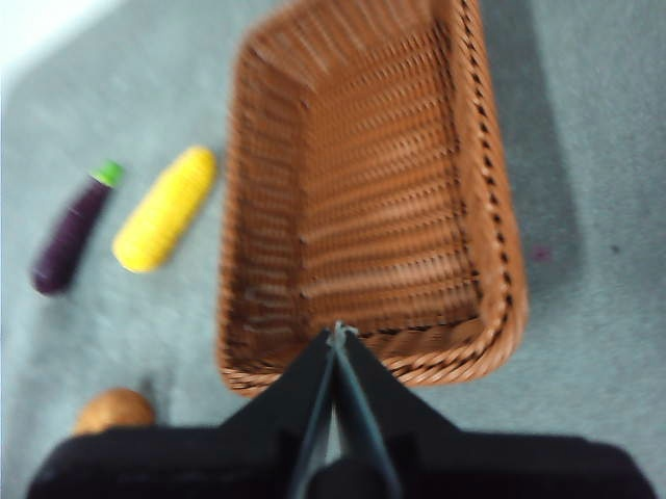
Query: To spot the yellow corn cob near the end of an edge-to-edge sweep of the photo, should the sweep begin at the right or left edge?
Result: right
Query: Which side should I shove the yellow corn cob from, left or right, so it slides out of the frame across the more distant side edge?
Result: left
